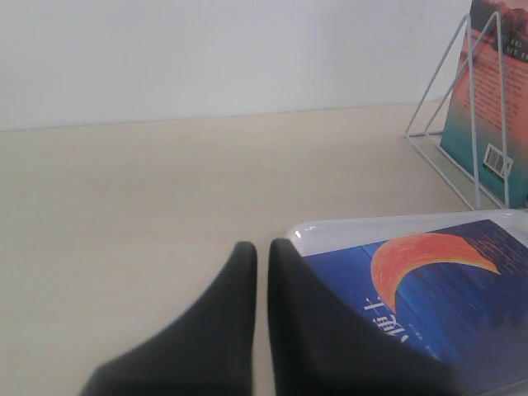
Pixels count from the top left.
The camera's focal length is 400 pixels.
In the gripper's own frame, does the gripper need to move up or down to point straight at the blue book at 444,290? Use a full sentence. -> For pointing at the blue book at 444,290, the required vertical shift in gripper coordinates is down.
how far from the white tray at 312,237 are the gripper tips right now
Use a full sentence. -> Measured at the fingertips, my distance to the white tray at 312,237 is 11.7 inches.
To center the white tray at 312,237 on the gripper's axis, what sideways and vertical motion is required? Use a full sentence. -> In the gripper frame, pointing the fingers straight at the white tray at 312,237 calls for a shift of 1.9 inches to the right and 5.0 inches down.
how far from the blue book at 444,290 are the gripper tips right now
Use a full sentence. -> Measured at the fingertips, my distance to the blue book at 444,290 is 10.8 inches.
